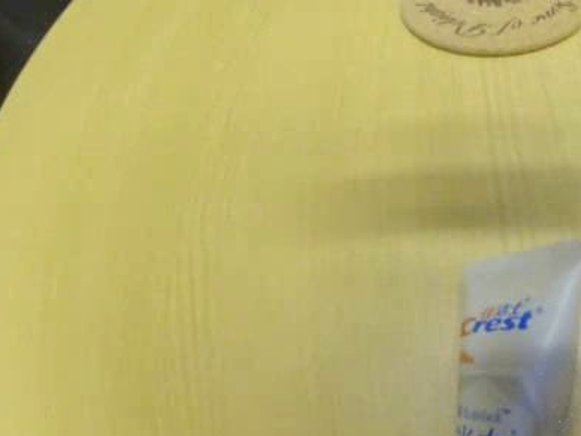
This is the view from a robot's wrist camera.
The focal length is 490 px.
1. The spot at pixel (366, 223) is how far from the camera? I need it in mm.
178 millimetres, roughly.
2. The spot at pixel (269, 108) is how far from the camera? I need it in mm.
227 millimetres, roughly.
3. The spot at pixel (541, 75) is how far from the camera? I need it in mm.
176 millimetres, roughly.
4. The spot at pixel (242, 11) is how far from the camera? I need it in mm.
284 millimetres, roughly.
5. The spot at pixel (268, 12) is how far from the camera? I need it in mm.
271 millimetres, roughly.
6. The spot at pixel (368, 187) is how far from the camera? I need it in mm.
184 millimetres, roughly.
